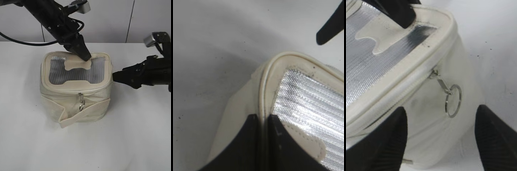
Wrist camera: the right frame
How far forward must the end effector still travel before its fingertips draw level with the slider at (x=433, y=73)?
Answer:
4.2 cm
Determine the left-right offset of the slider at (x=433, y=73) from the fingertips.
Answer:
left: 0.6 cm
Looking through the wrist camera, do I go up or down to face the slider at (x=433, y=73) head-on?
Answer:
up
